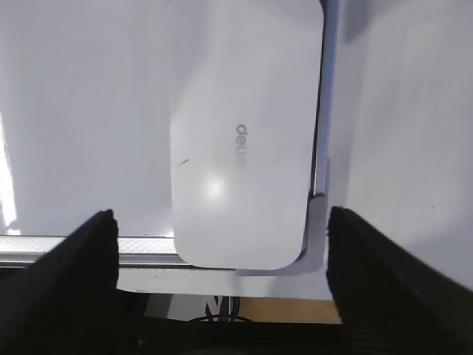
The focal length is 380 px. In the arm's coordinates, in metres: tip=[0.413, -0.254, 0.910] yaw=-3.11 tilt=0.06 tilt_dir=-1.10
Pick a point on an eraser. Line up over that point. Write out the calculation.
Eraser: at (242, 129)
Going straight down, the gripper lands at: (221, 172)
Offset right in the picture ≈ 0.010 m
Offset up in the picture ≈ 0.019 m
Picture right, in the arm's axes = (cos(yaw), sin(yaw)) = (cos(-3.11), sin(-3.11)) = (-1.000, -0.032)
Picture up, in the arm's axes = (-sin(yaw), cos(yaw)) = (0.032, -1.000)
Move = offset right × picture right + offset up × picture up = 0.010 × (-1.000, -0.032) + 0.019 × (0.032, -1.000) = (-0.009, -0.019) m
New position = tip + move = (0.413, -0.254) + (-0.009, -0.019) = (0.404, -0.273) m
Distance to move = √((-0.009)² + (-0.019)²) = 0.021 m
Lined up to begin with (within 0.02 m)? 0.021 ≥ 0.02, so no
